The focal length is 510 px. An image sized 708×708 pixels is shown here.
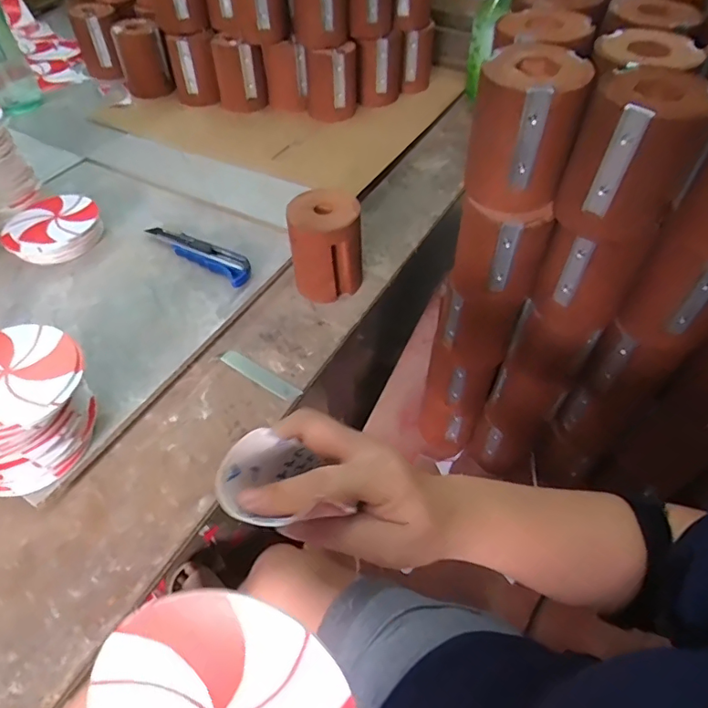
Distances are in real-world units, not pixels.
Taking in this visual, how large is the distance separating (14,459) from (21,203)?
385 millimetres

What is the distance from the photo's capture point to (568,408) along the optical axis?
587mm

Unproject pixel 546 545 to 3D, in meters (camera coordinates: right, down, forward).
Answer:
(0.111, 0.110, 0.291)

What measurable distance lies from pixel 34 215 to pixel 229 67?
40.2cm

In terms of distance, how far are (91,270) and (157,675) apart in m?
0.519

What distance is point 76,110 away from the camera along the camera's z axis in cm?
85.8

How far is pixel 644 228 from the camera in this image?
39.2cm

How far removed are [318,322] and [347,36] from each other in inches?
19.99

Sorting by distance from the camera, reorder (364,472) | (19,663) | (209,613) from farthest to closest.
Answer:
(19,663), (364,472), (209,613)

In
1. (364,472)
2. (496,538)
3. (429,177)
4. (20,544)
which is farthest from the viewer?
(429,177)

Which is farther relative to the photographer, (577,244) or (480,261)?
(480,261)

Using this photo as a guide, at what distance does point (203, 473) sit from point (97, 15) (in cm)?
85.6

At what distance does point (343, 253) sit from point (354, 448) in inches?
13.02

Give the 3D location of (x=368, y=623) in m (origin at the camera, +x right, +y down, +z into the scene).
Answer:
(0.013, 0.249, 0.470)

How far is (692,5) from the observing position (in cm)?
44.5

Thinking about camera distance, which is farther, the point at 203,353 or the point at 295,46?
the point at 295,46

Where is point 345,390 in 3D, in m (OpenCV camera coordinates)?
(-0.018, 0.079, 1.081)

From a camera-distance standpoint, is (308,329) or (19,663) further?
(308,329)

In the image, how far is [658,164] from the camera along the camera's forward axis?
0.353 meters

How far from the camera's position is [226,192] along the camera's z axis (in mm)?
682

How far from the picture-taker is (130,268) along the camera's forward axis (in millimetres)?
594

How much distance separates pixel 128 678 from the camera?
18.9cm

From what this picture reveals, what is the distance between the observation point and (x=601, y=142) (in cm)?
36.0
